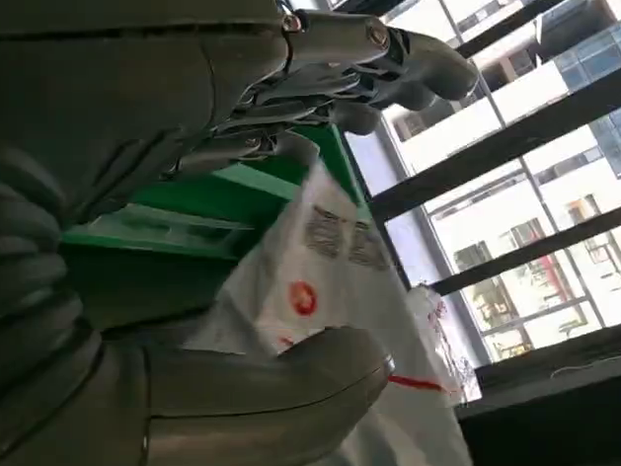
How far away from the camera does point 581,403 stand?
295 mm

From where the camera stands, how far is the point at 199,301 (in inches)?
15.22

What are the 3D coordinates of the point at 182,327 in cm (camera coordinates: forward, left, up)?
(32.2, 9.3, -7.0)

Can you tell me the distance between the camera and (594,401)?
29.0 cm

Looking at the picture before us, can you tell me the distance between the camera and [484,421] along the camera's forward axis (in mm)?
335

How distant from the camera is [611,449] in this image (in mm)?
284

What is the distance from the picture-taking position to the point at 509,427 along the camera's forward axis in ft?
1.061

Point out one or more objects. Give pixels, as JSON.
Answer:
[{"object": "parcel", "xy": [345, 283]}]

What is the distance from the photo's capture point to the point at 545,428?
0.309m

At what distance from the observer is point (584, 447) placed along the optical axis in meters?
0.293
